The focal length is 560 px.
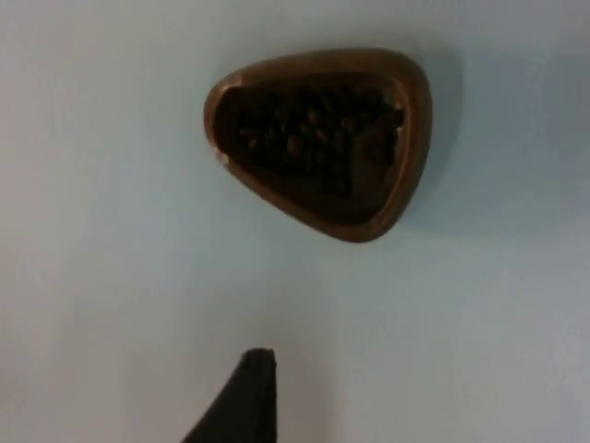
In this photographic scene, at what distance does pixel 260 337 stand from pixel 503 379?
0.366 feet

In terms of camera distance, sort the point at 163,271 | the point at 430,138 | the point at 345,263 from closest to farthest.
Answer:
the point at 430,138 → the point at 345,263 → the point at 163,271

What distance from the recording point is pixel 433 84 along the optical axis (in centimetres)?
23.3

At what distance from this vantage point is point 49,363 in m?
0.309

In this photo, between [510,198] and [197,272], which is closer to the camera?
[510,198]

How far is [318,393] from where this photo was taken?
0.271 m

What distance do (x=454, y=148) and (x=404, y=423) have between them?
0.128 meters

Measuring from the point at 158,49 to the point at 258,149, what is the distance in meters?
0.070

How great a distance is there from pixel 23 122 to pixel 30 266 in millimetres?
75

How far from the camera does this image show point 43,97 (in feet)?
0.924

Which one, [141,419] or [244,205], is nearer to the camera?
[244,205]

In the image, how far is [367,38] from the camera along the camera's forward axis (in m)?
0.237

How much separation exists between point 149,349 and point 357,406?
10.9 centimetres

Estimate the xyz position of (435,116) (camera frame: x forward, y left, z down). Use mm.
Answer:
(235, -59, -50)

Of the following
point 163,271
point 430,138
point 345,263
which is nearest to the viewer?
point 430,138

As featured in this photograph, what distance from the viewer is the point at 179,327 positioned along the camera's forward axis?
11.19 inches

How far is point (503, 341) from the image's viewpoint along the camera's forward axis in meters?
0.244

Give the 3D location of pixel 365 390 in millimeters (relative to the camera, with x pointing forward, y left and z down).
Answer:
(265, -34, 72)

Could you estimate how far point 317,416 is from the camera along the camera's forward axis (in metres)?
0.274

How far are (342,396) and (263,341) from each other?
0.046 meters

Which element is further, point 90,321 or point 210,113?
point 90,321

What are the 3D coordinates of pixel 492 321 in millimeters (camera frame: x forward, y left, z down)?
(244, -86, 36)

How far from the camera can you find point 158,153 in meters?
0.270
